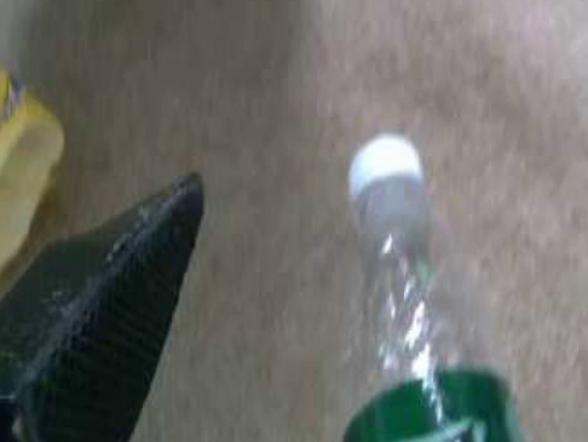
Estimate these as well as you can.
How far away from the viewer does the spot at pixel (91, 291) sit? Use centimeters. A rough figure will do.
9 centimeters
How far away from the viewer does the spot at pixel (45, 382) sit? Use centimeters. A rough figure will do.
8 centimeters
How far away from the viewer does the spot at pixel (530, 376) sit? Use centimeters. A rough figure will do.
24 centimeters
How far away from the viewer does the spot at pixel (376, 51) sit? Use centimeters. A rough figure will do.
33 centimeters
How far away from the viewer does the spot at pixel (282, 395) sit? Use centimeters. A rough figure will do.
25 centimeters
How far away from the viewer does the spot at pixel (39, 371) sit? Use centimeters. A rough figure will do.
8 centimeters
